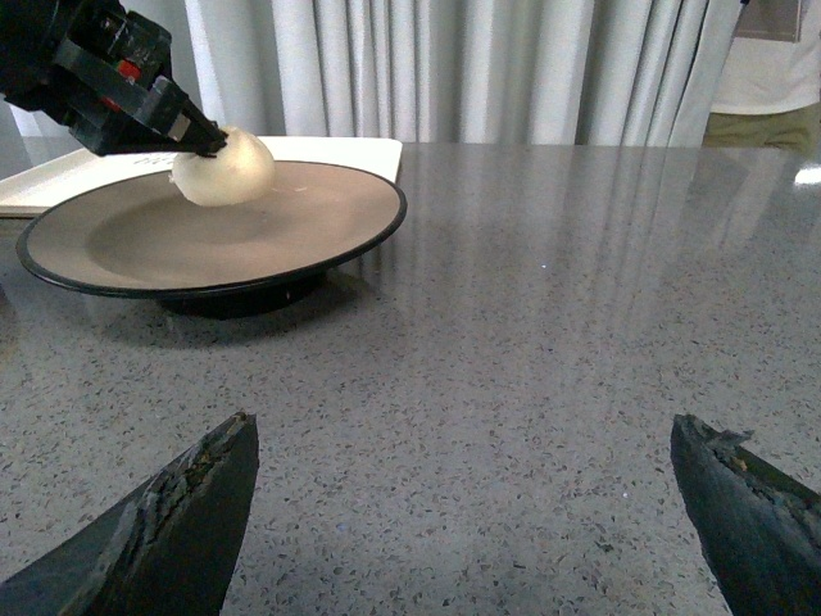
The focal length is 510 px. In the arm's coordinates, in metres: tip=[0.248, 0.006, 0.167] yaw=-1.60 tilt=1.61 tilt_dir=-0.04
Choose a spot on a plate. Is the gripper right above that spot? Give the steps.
Plate: pixel (194, 245)
Spot straight below the gripper: below the image
Gap right in the image: about -0.164 m
Gap up in the image: about 0.266 m
Image right, in the arm's axes = (cos(yaw), sin(yaw)) = (cos(-1.60), sin(-1.60)) = (-0.029, -1.000)
Image up, in the arm's axes = (-sin(yaw), cos(yaw)) = (1.000, -0.029)
Move = gap right * image right + gap up * image up = -0.164 * (-0.029, -1.000) + 0.266 * (1.000, -0.029) = (0.271, 0.156) m
Goal = tip + move = (0.248, 0.006) + (0.271, 0.156) = (0.519, 0.162) m
Length of the move = sqrt(0.271^2 + 0.156^2) = 0.313 m
Lined up (within 0.02 m)? 0.313 >= 0.02, so no
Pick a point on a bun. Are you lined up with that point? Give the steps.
Bun: pixel (225, 171)
Spot straight below the gripper: below the image
Gap right in the image: about -0.132 m
Gap up in the image: about 0.268 m
Image right, in the arm's axes = (cos(yaw), sin(yaw)) = (cos(-1.60), sin(-1.60)) = (-0.029, -1.000)
Image up, in the arm's axes = (-sin(yaw), cos(yaw)) = (1.000, -0.029)
Move = gap right * image right + gap up * image up = -0.132 * (-0.029, -1.000) + 0.268 * (1.000, -0.029) = (0.272, 0.124) m
Goal = tip + move = (0.248, 0.006) + (0.272, 0.124) = (0.520, 0.130) m
Length of the move = sqrt(0.272^2 + 0.124^2) = 0.299 m
Lined up (within 0.02 m)? 0.299 >= 0.02, so no
